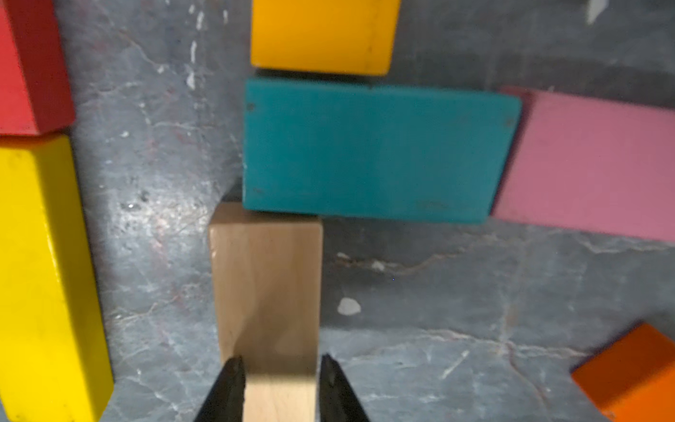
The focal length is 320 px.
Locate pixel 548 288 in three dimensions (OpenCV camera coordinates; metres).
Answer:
(0.067, 0.023, 0.117)

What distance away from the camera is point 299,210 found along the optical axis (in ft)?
0.258

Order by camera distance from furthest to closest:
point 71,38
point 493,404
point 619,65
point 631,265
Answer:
point 493,404, point 631,265, point 619,65, point 71,38

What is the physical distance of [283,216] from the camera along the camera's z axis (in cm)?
8.1

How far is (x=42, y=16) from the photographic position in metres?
0.062

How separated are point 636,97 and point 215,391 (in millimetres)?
127

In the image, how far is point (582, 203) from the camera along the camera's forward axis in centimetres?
8.8

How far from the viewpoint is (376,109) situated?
0.071 m

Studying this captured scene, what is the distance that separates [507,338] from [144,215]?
0.126 metres

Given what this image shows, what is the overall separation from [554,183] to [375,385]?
8.8 cm

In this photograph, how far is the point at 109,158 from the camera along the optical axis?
0.081m

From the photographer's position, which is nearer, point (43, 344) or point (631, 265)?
point (43, 344)

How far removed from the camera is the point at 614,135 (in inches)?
3.21

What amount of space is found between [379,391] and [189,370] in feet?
0.234

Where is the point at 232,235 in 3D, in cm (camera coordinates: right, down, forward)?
(-2.6, 0.6, 7.7)

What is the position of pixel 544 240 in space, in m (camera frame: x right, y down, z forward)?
(0.062, 0.008, 0.109)

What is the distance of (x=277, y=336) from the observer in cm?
9.1

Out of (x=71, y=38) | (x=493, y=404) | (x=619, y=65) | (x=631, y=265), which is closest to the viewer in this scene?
(x=71, y=38)

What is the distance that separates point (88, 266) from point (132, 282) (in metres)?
0.013

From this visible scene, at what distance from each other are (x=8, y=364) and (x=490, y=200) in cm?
14.5

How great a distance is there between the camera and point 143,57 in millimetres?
72

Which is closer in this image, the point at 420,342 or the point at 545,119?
the point at 545,119

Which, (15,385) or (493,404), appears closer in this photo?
(15,385)
